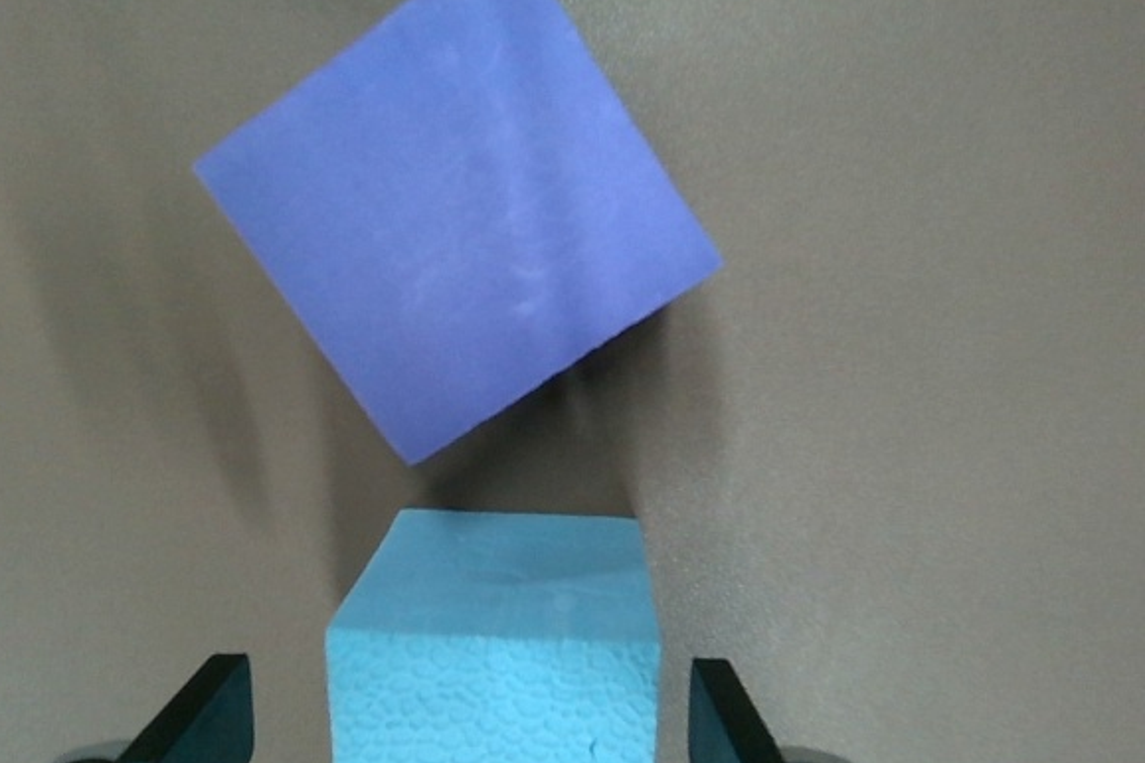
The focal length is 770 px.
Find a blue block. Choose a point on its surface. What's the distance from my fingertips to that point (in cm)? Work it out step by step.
Where the fingertips would meet: at (470, 703), depth ≈ 16.4 cm
Blue block: at (497, 651), depth ≈ 13.2 cm
Forward = object depth - fingertip depth = 13.2 - 16.4 = -3.2 cm
Right of the fingertips ≈ 0.7 cm
Down from the fingertips ≈ -2.1 cm
Distance = √(forward² + right² + down²) = √((-3.2)² + 0.7² + (-2.1)²) = 3.9 cm
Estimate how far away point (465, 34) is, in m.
0.111
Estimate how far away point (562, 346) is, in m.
0.120
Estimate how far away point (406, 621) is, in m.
0.137
